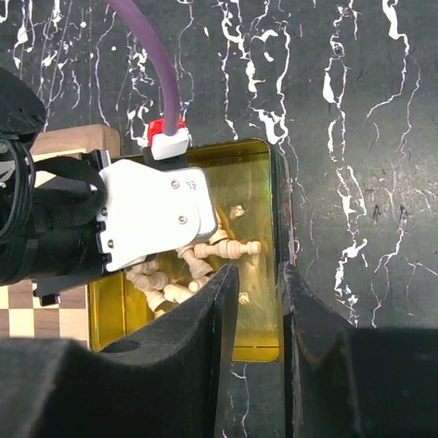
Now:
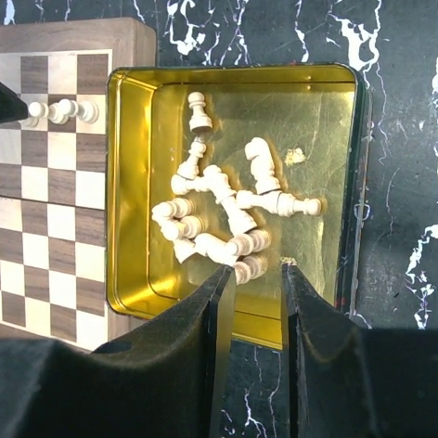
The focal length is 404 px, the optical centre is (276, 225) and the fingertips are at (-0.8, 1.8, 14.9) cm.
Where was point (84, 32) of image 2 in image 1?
[62, 138]
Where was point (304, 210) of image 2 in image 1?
[248, 251]
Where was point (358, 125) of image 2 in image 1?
[277, 179]
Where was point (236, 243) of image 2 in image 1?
[198, 283]
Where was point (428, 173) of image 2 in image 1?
[337, 210]
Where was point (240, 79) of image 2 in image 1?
[188, 159]
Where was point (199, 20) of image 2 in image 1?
[152, 121]
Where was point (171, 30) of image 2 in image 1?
[131, 130]
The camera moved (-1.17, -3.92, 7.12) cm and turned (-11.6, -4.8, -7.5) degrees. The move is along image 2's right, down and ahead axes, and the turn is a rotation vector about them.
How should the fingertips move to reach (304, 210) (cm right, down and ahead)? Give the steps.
Same point in image 1: (248, 251)
Lens distortion: small
With the camera's turn undone = (248, 251) rotated by (11.6, 4.8, 7.5) degrees = (284, 167)
Shift in y = 167 − 210 = -43 px
Pixels from centre = 167 − 225 = -58 px
Depth = (focal length × move down − pixels from centre × move ahead) ÷ shift = (404 × (-3.92) − (-58) × 7.12) ÷ (-43) = (-1583.68 − (-412.96)) ÷ (-43) = -1170.72 ÷ (-43) = 27.2 cm
Right of the camera = (x − centre x) × depth ÷ focal length = (304 − 276) × 27.2 ÷ 404 = 1.9 cm
Down from the camera = (y − centre y) × depth ÷ focal length = (210 − 225) × 27.2 ÷ 404 = -1.0 cm
Offset = (right, down, depth) − fingertips = (1.9, -1.0, 27.2) − (-0.8, 1.8, 14.9) = (2.7, -2.8, 12.3) cm
Between the fingers? no
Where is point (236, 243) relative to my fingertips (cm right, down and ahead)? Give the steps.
Same point in image 1: (198, 283)
Lens distortion: small
With the camera's turn undone = (198, 283) rotated by (11.6, 4.8, 7.5) degrees = (232, 192)
Shift in y = 192 − 243 = -51 px
Pixels from centre = 192 − 225 = -33 px
Depth = (focal length × move down − pixels from centre × move ahead) ÷ shift = (404 × (-3.92) − (-33) × 7.12) ÷ (-51) = (-1583.68 − (-234.96)) ÷ (-51) = -1348.72 ÷ (-51) = 26.4 cm
Right of the camera = (x − centre x) × depth ÷ focal length = (236 − 276) × 26.4 ÷ 404 = -2.6 cm
Down from the camera = (y − centre y) × depth ÷ focal length = (243 − 225) × 26.4 ÷ 404 = 1.2 cm
Offset = (right, down, depth) − fingertips = (-2.6, 1.2, 26.4) − (-0.8, 1.8, 14.9) = (-1.8, -0.6, 11.5) cm
Between the fingers? no
